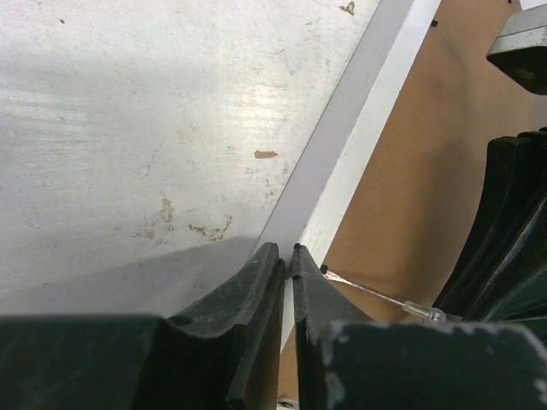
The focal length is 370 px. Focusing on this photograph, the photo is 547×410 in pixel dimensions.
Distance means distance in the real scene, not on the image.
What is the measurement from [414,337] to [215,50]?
0.141m

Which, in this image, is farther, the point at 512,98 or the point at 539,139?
the point at 512,98

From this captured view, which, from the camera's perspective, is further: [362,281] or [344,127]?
[362,281]

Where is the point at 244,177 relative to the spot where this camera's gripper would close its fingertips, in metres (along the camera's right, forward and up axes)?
(-0.018, 0.012, 0.031)

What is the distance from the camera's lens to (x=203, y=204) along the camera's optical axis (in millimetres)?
151

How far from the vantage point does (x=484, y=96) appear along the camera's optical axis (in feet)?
0.849

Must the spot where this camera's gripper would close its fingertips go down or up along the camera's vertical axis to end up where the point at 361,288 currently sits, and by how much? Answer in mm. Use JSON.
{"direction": "down", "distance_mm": 27}

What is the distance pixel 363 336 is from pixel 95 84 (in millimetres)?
123

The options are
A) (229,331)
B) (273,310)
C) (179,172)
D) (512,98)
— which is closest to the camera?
(229,331)

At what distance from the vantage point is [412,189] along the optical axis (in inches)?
8.52

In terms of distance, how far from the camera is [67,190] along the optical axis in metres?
0.122

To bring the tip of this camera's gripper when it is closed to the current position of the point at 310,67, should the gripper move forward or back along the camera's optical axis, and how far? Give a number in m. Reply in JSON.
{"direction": "forward", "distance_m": 0.029}

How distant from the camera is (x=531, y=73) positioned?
166 millimetres

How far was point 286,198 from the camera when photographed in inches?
6.76

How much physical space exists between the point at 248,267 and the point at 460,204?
0.200 meters

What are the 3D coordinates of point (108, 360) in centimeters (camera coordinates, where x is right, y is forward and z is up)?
(-1.4, 3.2, -1.3)

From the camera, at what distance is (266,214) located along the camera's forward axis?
0.171 metres

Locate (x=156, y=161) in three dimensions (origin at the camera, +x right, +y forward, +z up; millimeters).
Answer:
(-42, 138, 16)

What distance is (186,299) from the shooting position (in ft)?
0.496

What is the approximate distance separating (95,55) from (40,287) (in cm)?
7.6

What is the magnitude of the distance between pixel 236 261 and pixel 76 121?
0.266 ft

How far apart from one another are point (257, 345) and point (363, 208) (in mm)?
126

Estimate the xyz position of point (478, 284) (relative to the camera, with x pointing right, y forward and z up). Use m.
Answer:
(0.105, 0.181, -0.041)

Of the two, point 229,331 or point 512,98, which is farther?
point 512,98

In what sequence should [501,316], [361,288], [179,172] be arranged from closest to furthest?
[179,172], [501,316], [361,288]

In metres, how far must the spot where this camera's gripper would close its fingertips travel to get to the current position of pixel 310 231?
0.017

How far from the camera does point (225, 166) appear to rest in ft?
0.510
